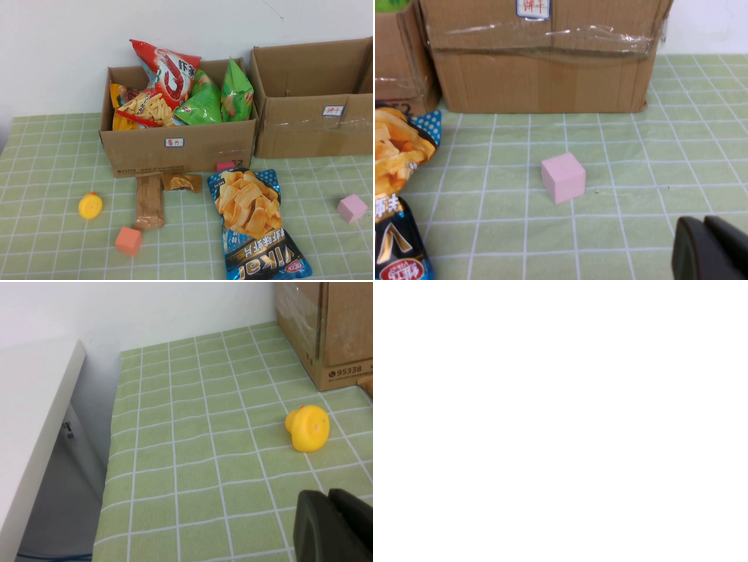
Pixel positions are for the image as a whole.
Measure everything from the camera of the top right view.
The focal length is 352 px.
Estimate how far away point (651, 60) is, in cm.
45.5
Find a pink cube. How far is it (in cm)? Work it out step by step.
Pixel: (562, 176)
Edge pixels: (557, 156), (571, 198)
Apparent span = sqrt((571 - 557)^2 + (198 - 156)^2) = 44 px
True span ≈ 4.8 cm
Depth = focal length * true span / apparent span = 352 * 4.8 / 44 = 38.4 cm
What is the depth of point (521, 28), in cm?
41.4
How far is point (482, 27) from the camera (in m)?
0.413
